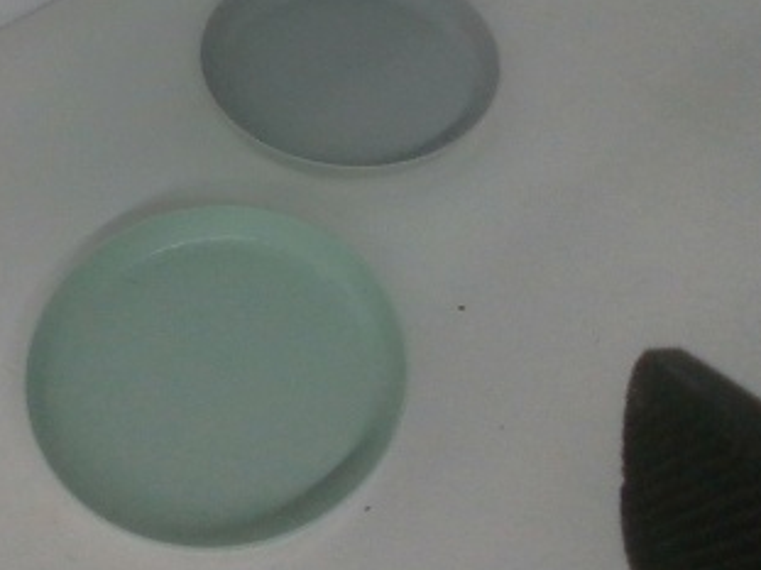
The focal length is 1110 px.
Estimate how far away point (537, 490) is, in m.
0.528
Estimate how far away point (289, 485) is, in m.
0.527
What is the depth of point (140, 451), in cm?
53.9
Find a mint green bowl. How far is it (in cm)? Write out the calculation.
Position in the image: (219, 373)
Endpoints: (28, 376), (402, 376)
Size in the image = 402 - 28 = 374 px
Real size ≈ 18.8 cm
Depth = focal length · real size / size in the image = 1110 · 18.8 / 374 = 55.8 cm
